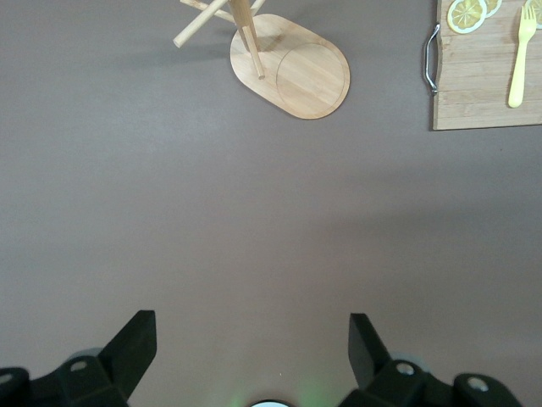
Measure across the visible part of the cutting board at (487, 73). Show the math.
Real size ≈ 17.6 cm
Edges: (487, 19), (487, 126)
Apparent size = 126 - 19 = 107 px
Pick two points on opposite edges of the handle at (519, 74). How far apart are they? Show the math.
Real size ≈ 10.1 cm
Edges: (514, 106), (525, 43)
Apparent size = √((525 - 514)² + (106 - 43)²) = 64 px
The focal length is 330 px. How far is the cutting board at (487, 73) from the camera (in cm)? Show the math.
Distance = focal length × real size / apparent size = 330 × 17.6 / 107 = 54.3 cm
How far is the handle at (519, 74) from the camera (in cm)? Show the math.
Distance = focal length × real size / apparent size = 330 × 10.1 / 64 = 52.1 cm
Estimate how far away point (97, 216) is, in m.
0.632
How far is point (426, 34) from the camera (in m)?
0.564
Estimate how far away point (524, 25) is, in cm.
53.5
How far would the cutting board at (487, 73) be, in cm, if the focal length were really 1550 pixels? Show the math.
Distance = focal length × real size / apparent size = 1550 × 17.6 / 107 = 255.0 cm
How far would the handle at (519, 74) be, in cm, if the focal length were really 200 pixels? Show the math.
Distance = focal length × real size / apparent size = 200 × 10.1 / 64 = 31.6 cm
